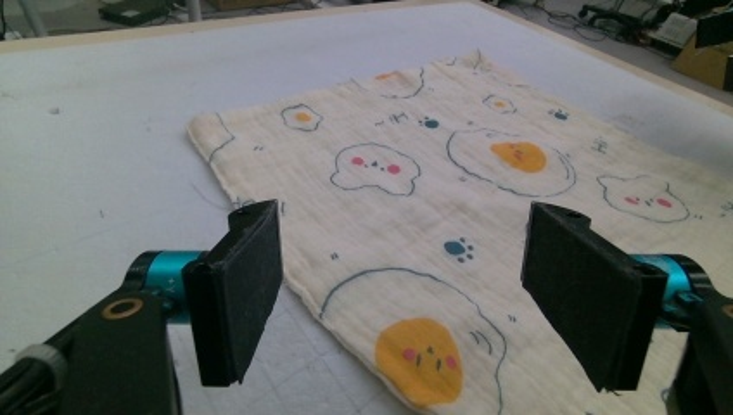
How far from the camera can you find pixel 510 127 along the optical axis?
293 mm

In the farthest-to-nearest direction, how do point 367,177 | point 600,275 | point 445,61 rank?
point 445,61 → point 367,177 → point 600,275

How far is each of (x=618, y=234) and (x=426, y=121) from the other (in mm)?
144

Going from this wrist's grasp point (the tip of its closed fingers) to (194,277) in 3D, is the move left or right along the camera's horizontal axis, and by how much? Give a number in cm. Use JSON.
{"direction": "left", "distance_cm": 4.0}

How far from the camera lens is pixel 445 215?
8.30 inches

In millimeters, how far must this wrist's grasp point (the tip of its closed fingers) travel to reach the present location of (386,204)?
97

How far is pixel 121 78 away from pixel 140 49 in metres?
0.051

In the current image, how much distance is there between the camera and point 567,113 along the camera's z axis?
0.326 metres

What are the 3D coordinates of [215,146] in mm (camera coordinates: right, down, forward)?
(-91, -37, 225)

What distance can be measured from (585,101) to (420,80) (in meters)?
0.159

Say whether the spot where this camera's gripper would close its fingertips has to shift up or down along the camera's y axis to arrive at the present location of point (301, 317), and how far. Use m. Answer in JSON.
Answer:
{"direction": "down", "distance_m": 0.038}

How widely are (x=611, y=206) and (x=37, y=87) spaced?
379mm

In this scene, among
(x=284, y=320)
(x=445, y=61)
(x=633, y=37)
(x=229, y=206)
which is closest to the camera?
(x=284, y=320)

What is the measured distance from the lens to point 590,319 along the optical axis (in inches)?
2.92

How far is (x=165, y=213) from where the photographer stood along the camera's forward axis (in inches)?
7.21

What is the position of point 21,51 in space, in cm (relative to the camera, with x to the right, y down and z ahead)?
(-25.2, -11.4, 27.2)

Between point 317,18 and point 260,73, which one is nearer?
point 260,73

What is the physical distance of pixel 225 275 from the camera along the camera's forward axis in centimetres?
6.8

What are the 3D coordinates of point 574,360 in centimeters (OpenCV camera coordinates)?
(8.8, 6.5, 15.8)

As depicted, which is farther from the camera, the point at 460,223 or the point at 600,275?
the point at 460,223

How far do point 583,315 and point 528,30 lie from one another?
50.6cm

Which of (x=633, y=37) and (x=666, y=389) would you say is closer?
(x=666, y=389)

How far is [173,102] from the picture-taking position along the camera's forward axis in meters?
0.252

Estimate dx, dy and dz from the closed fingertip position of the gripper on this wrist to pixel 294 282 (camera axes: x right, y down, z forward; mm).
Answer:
(-41, 26, 52)

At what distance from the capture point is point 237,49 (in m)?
0.322

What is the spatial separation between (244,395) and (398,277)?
8.0cm

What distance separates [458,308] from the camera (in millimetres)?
169
